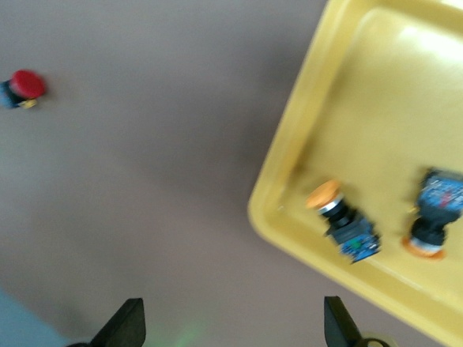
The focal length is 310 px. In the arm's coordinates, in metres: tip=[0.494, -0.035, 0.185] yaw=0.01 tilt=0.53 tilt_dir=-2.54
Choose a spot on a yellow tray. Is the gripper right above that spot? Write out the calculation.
Yellow tray: pixel (399, 92)
Spot straight below the gripper: (315, 190)
Offset right in the image ≈ 0.061 m
Offset up in the image ≈ 0.093 m
Image right, in the arm's axes = (cos(yaw), sin(yaw)) = (cos(0.01), sin(0.01)) = (1.000, 0.010)
Image up, in the arm's axes = (-sin(yaw), cos(yaw)) = (-0.010, 1.000)
Move = offset right * image right + offset up * image up = 0.061 * (1.000, 0.010) + 0.093 * (-0.010, 1.000) = (0.060, 0.094) m
Goal = tip + move = (0.494, -0.035) + (0.060, 0.094) = (0.554, 0.059) m
Distance to move = sqrt(0.060^2 + 0.094^2) = 0.112 m
Lined up (within 0.02 m)? 0.112 >= 0.02, so no
